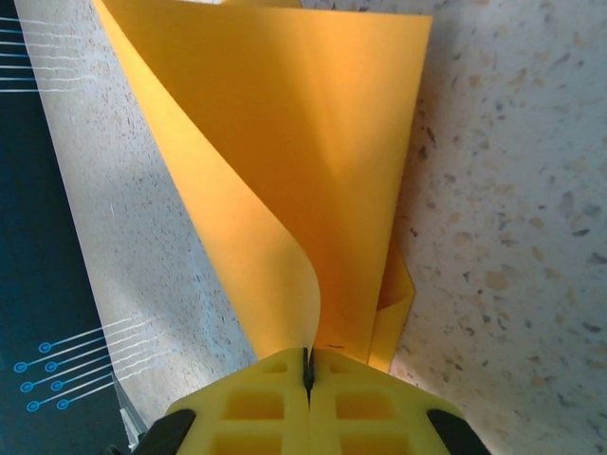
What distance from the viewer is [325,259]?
9.2 centimetres

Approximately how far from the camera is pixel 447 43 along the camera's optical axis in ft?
0.228

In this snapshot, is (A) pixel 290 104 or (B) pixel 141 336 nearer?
(A) pixel 290 104

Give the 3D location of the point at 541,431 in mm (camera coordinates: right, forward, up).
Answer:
(47, 73, -40)

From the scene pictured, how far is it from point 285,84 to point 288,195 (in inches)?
1.00

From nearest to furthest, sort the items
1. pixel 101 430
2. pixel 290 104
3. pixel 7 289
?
pixel 290 104 < pixel 7 289 < pixel 101 430

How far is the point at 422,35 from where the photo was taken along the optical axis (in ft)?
0.229

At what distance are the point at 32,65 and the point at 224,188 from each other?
66.9 cm

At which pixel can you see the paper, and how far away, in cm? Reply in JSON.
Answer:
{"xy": [313, 161], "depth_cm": 8.8}

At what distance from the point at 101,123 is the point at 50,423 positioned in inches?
23.75

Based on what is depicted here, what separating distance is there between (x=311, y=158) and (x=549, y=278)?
0.054m

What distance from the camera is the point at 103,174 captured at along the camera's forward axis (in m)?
0.341

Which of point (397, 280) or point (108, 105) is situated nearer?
point (397, 280)

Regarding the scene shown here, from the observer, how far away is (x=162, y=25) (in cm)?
8.1

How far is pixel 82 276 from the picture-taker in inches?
25.46

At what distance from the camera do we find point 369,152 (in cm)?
8.2

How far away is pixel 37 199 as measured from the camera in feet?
1.998

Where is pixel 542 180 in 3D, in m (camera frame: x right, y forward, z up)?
(0.040, 0.062, 0.009)
